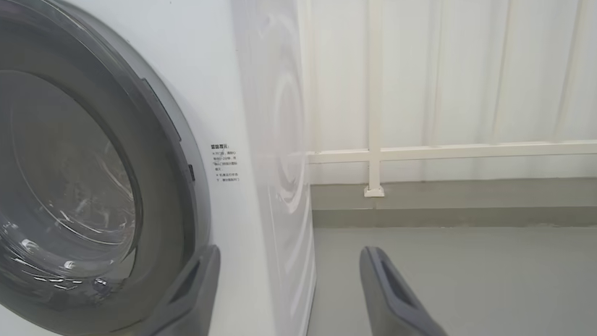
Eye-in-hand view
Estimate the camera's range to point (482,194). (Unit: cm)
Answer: about 114.3cm
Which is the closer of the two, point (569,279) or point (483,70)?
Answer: point (569,279)
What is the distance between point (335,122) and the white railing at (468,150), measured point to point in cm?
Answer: about 41.5cm
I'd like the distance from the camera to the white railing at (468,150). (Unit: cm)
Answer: about 111.9cm
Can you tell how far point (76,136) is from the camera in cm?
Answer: about 44.4cm
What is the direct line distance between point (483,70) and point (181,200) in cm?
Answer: about 102.0cm
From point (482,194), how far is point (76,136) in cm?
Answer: about 111.9cm
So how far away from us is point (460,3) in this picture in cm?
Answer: about 103.7cm
